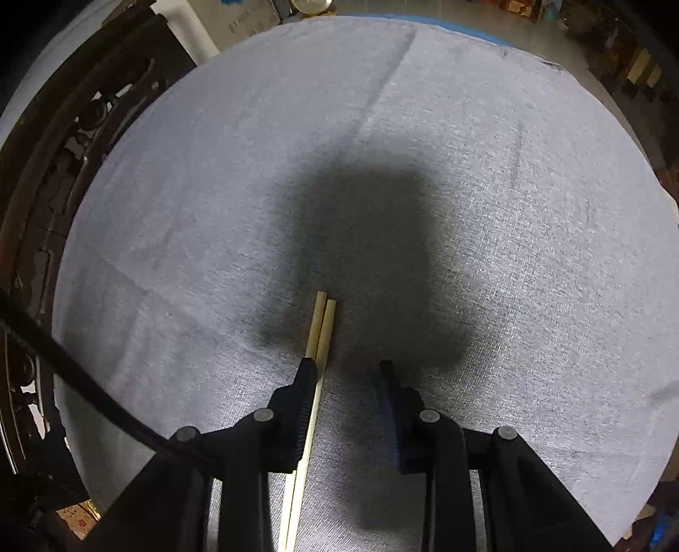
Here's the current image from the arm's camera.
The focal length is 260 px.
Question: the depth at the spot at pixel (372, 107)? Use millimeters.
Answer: Approx. 145mm.

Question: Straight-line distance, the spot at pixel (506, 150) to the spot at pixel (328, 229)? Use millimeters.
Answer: Approx. 131mm.

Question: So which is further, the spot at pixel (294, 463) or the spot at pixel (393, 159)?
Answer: The spot at pixel (393, 159).

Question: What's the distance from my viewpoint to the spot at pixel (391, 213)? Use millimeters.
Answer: Approx. 130mm.

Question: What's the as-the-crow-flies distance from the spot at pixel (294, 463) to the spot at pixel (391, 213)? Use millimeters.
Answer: Approx. 121mm.

